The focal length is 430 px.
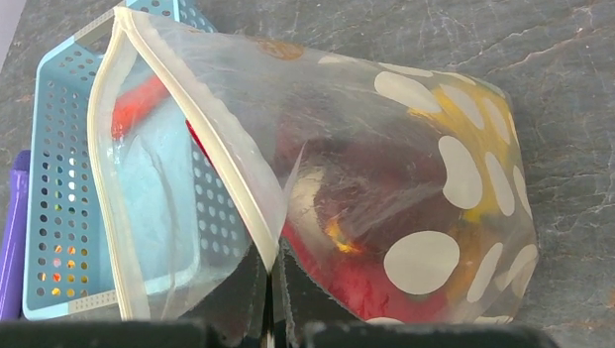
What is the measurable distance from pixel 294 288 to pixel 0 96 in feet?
2.498

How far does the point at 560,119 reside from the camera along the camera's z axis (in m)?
0.306

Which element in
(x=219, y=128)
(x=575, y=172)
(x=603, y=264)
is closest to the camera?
(x=219, y=128)

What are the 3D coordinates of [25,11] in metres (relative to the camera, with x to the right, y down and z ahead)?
(-0.476, -0.274, 0.696)

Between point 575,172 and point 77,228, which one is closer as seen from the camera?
point 575,172

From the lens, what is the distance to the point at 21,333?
0.104 feet

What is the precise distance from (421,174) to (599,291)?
16.5 centimetres

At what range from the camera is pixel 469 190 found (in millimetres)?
205

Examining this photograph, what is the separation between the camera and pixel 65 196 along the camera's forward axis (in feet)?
1.457

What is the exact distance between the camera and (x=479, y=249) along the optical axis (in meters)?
0.209

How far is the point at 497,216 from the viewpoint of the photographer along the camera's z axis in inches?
8.62

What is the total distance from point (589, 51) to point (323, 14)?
0.220 metres

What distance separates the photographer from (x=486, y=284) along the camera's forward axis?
0.722 ft

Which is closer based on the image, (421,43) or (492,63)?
(492,63)

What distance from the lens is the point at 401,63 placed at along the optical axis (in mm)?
369

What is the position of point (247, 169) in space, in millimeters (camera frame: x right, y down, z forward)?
(-19, -1, 129)

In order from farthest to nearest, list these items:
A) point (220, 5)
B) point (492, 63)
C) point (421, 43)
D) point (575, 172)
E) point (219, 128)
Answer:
1. point (220, 5)
2. point (421, 43)
3. point (492, 63)
4. point (575, 172)
5. point (219, 128)

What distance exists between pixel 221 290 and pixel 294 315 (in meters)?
0.022

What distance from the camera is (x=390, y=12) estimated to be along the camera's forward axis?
388 millimetres

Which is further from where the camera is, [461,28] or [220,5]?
[220,5]

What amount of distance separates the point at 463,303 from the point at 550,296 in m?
0.105

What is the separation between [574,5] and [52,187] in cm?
49.1

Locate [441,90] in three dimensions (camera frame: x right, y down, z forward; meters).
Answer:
(0.068, -0.042, 0.227)
